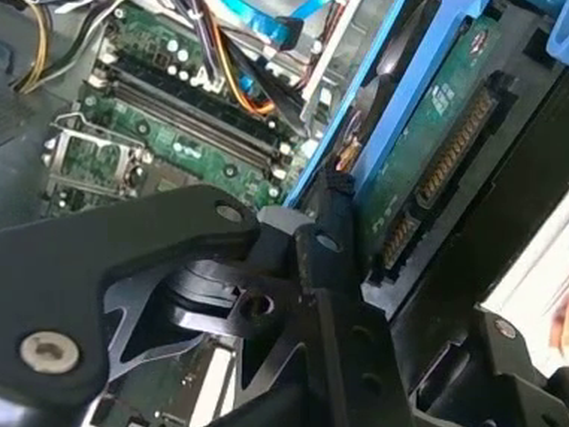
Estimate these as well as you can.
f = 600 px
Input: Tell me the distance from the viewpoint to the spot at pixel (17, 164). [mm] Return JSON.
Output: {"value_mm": 436}
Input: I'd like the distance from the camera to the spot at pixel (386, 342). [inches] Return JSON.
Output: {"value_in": 3.5}
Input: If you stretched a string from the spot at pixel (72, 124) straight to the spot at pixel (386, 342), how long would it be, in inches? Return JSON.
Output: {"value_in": 17.1}
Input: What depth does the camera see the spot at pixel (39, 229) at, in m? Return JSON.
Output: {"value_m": 0.087}
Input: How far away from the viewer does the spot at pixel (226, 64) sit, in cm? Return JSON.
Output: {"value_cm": 40.5}
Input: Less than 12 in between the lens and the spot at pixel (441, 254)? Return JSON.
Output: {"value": true}
